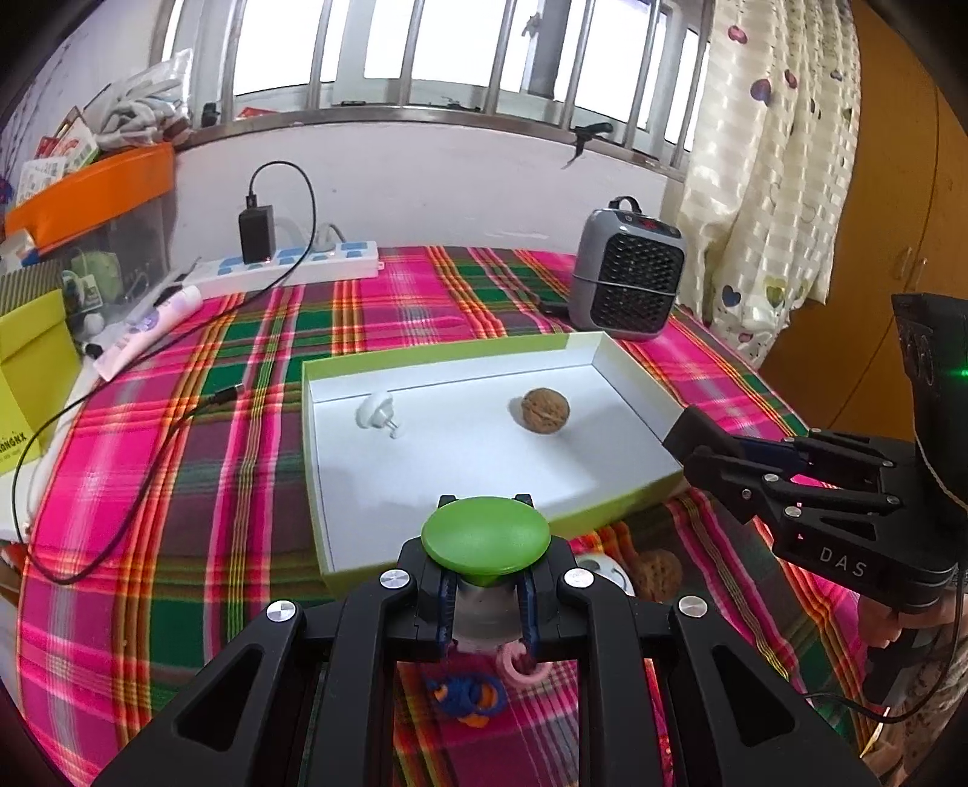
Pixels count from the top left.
> From this camera angle, which side of the white suction hook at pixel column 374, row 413 should you search to find the walnut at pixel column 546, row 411: left or right?
Right
> To stretch a string straight from the camera to one object, which needs the shorter string, the white suction hook or the blue-and-orange knitted toy?
The blue-and-orange knitted toy
> If the walnut and the white suction hook swapped places, on which side of the white suction hook would the walnut then be in the image, left or right?
Left
> Trimming the image from the bottom edge upward, which of the white suction hook or the blue-and-orange knitted toy stays visible longer?
The white suction hook
> In a nearest-first ordering of the blue-and-orange knitted toy and the white suction hook by distance from the camera, would placing the white suction hook first be wrong or correct?
Wrong
